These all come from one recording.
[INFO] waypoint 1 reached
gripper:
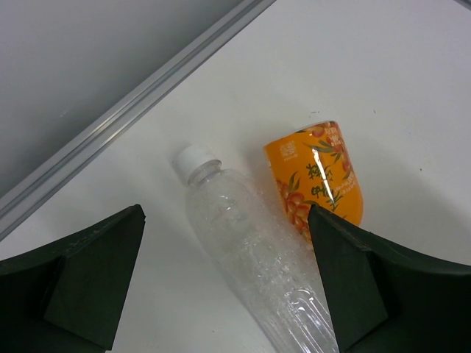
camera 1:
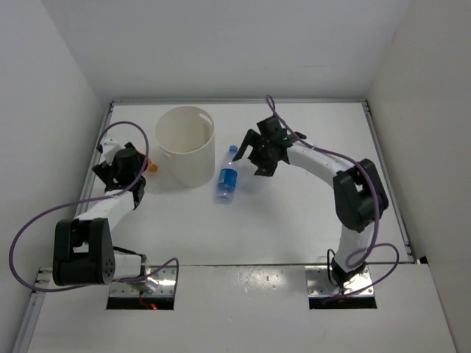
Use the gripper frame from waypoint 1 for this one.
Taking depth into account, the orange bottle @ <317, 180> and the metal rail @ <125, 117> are 20.9 centimeters apart.
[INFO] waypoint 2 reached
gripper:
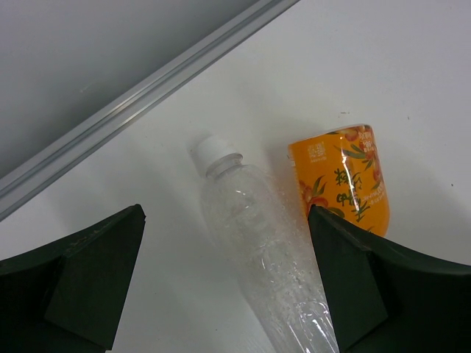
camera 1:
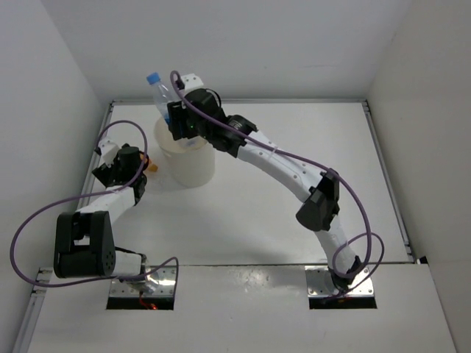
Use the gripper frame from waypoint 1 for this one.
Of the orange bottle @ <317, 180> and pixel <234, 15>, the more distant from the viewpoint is pixel <234, 15>.
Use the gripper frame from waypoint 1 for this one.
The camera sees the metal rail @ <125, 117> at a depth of 30.0 centimeters.
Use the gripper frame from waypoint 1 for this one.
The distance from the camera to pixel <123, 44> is 34.6 centimeters.
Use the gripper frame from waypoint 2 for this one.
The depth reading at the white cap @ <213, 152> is 21.9 centimeters.
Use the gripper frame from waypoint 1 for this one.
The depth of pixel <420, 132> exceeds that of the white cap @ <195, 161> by 6.4 centimeters.
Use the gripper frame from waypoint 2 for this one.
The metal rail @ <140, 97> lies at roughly 29.7 centimeters from the camera.
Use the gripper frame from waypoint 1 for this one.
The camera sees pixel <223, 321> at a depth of 23.6 centimeters.
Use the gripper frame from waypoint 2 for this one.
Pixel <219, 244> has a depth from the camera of 24.3 centimeters.
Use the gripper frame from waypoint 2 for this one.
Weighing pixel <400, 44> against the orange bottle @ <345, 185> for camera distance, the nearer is the orange bottle @ <345, 185>.
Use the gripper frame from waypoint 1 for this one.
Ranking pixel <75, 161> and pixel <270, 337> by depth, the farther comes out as pixel <75, 161>.
